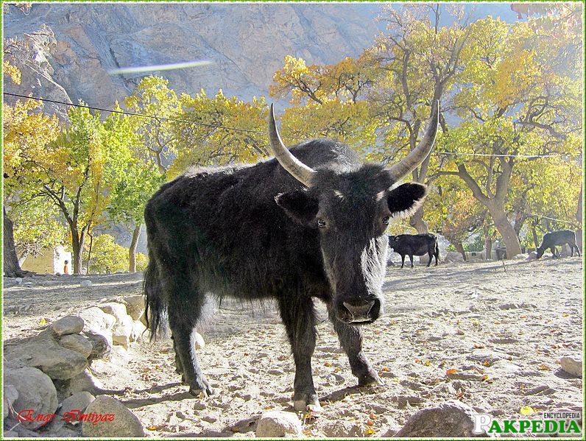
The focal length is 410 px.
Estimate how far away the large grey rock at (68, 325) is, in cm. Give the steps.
Opposite edges: (51, 327), (84, 322)
True size ≈ 30.1 cm
Apparent size = √((84 − 51)² + (327 − 322)²) = 33 px
Distance from the camera = focal length × true size / apparent size = 410 × 30.1 / 33 = 374.0 cm
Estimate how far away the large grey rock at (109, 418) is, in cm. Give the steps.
Opposite edges: (81, 427), (143, 427)
True size ≈ 37.2 cm
Apparent size = 143 − 81 = 62 px
Distance from the camera = focal length × true size / apparent size = 410 × 37.2 / 62 = 246.0 cm
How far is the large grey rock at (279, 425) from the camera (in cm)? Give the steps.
Opposite edges: (255, 429), (302, 429)
True size ≈ 27.1 cm
Apparent size = 302 − 255 = 47 px
Distance from the camera = focal length × true size / apparent size = 410 × 27.1 / 47 = 236.4 cm
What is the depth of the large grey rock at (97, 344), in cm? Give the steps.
Opposite edges: (92, 330), (92, 359)
True size ≈ 28.3 cm
Apparent size = 359 − 330 = 29 px
Distance from the camera = focal length × true size / apparent size = 410 × 28.3 / 29 = 400.1 cm
